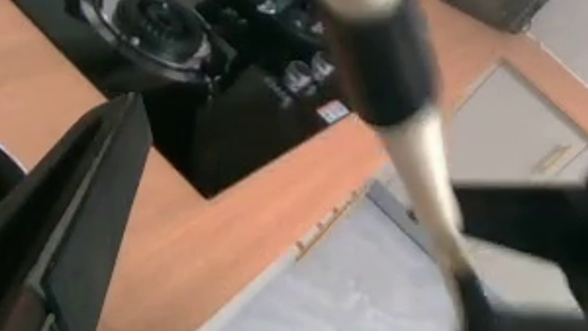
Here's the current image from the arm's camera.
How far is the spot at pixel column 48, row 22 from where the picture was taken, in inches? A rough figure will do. About 28 in.
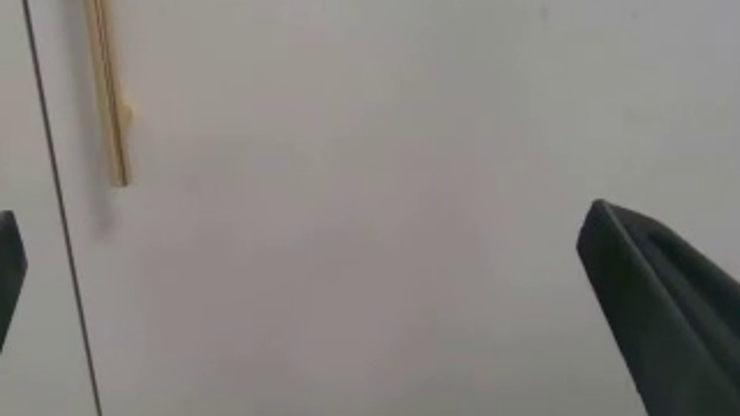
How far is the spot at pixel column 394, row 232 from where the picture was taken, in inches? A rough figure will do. About 16 in.
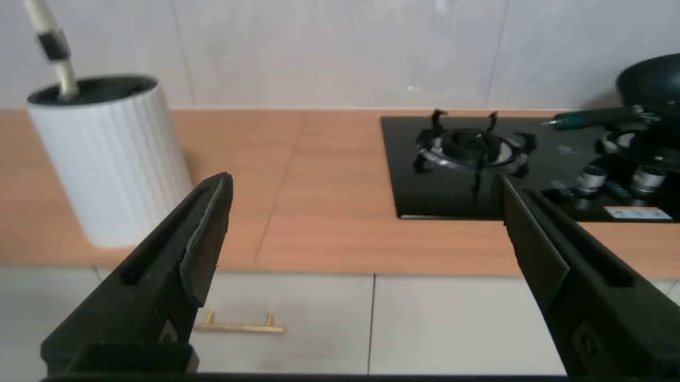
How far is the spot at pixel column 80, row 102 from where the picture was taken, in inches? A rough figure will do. About 15 in.
